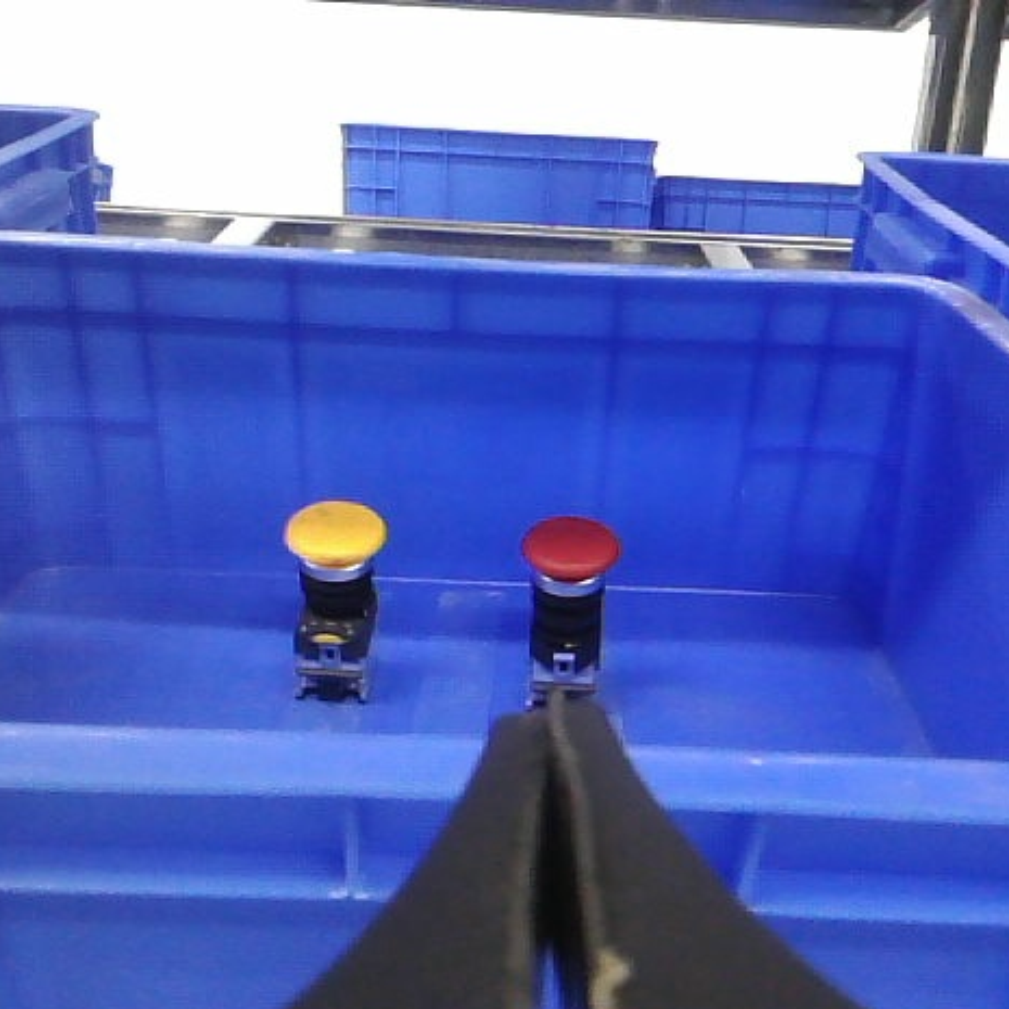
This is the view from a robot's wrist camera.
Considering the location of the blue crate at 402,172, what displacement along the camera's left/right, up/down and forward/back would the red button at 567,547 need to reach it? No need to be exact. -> left: 188 millimeters, up: 462 millimeters, forward: 1045 millimeters
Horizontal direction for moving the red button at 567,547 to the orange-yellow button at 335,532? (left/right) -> left
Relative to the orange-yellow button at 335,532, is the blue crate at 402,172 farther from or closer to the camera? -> farther
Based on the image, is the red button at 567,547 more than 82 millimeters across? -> no
